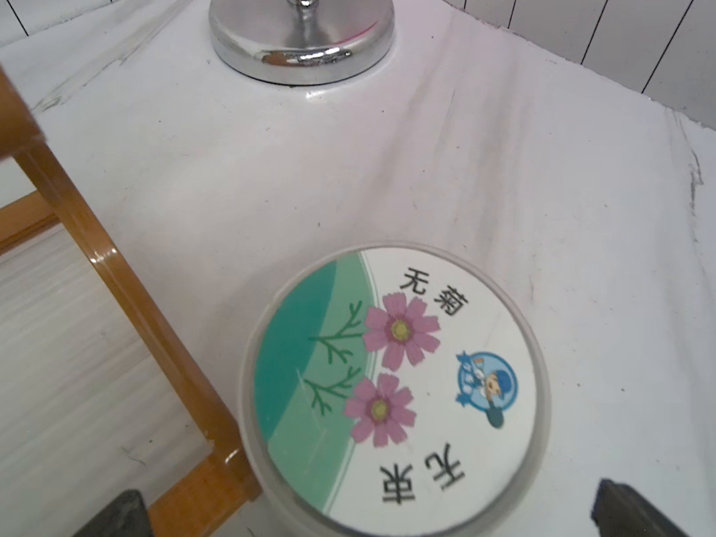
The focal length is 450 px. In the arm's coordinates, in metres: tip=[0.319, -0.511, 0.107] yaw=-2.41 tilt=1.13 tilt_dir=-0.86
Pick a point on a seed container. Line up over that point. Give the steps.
Seed container: at (398, 397)
Where the gripper would land: (364, 505)
Error right in the picture ≈ 0.008 m
Error up in the picture ≈ 0.022 m
Picture right, in the arm's axes = (cos(yaw), sin(yaw)) = (cos(-2.41), sin(-2.41)) = (-0.744, -0.668)
Picture up, in the arm's axes = (-sin(yaw), cos(yaw)) = (0.668, -0.744)
Move = error right × picture right + error up × picture up = 0.008 × (-0.744, -0.668) + 0.022 × (0.668, -0.744) = (0.009, -0.022) m
New position = tip + move = (0.319, -0.511) + (0.009, -0.022) = (0.328, -0.533) m
Distance to move = √(0.009² + (-0.022)²) = 0.024 m
Lined up before the move (within 0.02 m)? 0.024 ≥ 0.02, so no
